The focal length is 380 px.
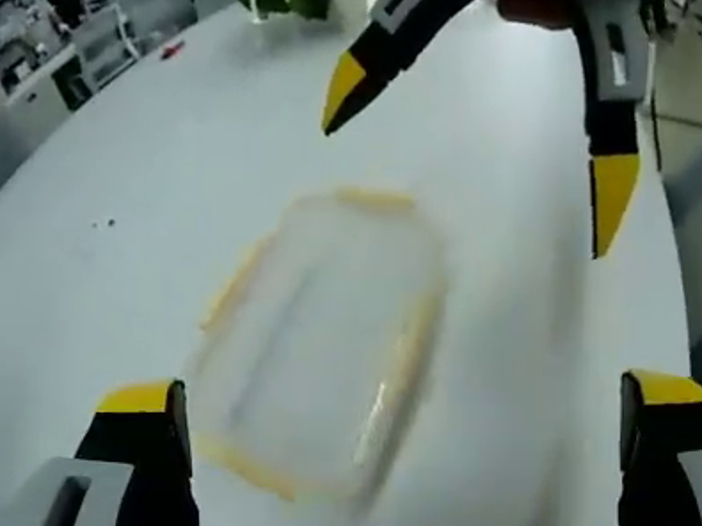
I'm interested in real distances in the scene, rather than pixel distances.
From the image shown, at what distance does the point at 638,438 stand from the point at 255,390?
23.7 cm

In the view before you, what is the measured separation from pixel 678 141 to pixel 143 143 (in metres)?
2.141

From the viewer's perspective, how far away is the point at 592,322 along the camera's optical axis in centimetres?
22.6

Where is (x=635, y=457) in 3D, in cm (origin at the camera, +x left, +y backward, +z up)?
(-6.1, -5.9, -4.8)

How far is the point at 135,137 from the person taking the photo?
530 mm

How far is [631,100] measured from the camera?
111mm

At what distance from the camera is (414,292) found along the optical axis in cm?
27.4

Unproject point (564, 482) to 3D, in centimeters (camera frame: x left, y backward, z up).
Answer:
(-11.9, -17.2, -13.8)

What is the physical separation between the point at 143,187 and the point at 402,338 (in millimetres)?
382

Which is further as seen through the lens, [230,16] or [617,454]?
[230,16]

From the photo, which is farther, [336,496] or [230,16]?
[230,16]

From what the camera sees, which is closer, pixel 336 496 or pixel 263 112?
pixel 336 496

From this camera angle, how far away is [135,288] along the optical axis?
33.1 centimetres

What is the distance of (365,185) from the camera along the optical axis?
35.3 cm

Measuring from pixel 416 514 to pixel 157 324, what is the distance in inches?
9.92

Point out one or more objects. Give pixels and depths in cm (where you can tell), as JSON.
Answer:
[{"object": "clear plastic food container", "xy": [326, 345]}, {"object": "white table", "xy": [112, 207], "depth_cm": 42.2}]

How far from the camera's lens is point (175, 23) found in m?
1.892

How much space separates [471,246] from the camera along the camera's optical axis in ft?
0.946
